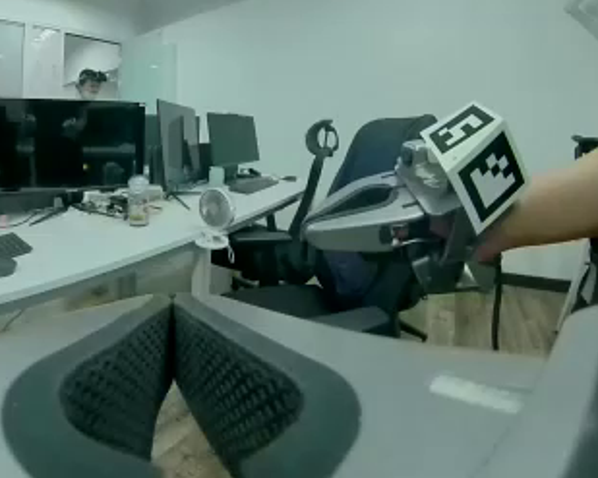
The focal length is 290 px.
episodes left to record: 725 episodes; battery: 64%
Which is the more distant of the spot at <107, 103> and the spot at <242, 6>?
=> The spot at <242, 6>.
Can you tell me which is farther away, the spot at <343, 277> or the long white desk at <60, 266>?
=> The spot at <343, 277>.
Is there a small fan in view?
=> Yes, a small white fan is by the edge of the desk.
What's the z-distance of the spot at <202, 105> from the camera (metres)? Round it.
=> 3.1 m.
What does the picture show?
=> An office with a desk, monitors and dark chairs, seen from a gripper's camera, with a hand holding another device that carries a black-and-white marker cube.
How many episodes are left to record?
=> 725 episodes
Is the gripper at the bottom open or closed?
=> Partly open
